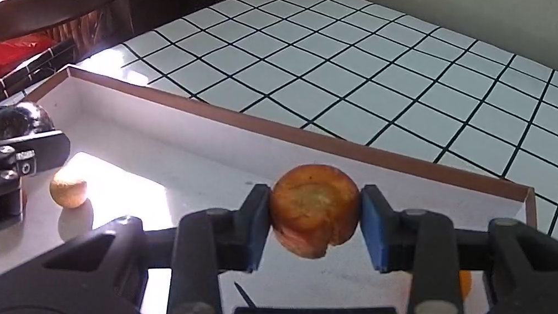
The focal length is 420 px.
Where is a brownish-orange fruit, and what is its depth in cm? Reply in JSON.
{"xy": [315, 201], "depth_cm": 12.1}
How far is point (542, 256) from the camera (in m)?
0.073
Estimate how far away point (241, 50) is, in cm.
39.8
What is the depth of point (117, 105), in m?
0.274
